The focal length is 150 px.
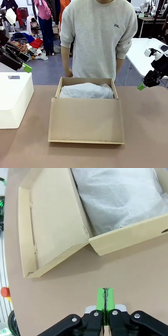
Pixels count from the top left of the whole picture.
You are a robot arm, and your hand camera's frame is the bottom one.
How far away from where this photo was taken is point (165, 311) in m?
0.26

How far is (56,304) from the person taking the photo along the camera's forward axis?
1.145 ft

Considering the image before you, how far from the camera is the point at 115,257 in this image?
1.071 ft

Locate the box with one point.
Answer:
(142, 231)

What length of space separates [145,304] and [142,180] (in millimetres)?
250

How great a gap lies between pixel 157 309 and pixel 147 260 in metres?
0.11

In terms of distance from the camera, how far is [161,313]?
26.0cm

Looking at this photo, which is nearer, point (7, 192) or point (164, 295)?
point (164, 295)

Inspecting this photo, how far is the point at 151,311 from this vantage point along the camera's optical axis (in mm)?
269

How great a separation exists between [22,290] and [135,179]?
0.40 meters

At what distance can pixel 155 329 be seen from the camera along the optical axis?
0.235 ft

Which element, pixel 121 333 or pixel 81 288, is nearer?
pixel 121 333

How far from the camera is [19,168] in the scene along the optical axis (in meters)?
0.59

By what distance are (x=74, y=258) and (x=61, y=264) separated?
0.04 m

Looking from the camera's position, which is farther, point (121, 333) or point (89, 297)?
point (89, 297)

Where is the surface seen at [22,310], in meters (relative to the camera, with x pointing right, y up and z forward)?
(-0.177, -0.167, 0.372)

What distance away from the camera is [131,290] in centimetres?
29.6

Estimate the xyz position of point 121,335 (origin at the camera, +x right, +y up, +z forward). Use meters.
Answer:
(0.021, -0.048, 0.072)
